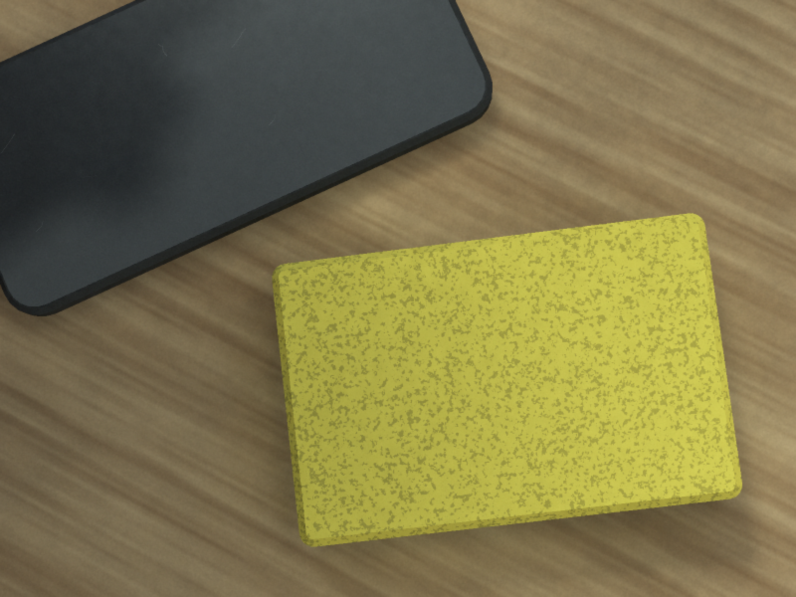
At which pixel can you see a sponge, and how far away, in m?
(504,381), 0.335 m

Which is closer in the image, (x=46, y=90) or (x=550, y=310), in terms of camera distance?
(x=550, y=310)

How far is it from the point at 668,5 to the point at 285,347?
5.54 inches

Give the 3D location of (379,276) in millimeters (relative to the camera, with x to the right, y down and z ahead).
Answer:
(-5, -6, 339)

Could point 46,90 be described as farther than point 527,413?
Yes

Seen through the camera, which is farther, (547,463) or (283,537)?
(283,537)

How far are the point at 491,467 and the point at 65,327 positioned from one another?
12.4cm

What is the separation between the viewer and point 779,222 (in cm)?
36.1

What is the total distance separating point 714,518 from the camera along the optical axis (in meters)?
0.354

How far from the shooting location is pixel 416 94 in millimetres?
362

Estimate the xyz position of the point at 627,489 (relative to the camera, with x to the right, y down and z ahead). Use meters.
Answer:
(0.056, 0.047, 0.331)

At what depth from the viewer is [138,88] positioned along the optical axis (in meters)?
0.366

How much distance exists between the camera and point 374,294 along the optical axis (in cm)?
33.9

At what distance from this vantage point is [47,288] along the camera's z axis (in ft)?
1.187

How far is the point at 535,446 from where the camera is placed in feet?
1.092

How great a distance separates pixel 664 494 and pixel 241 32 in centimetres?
16.5

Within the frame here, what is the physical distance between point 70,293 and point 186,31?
0.078m

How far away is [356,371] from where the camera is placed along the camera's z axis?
337mm
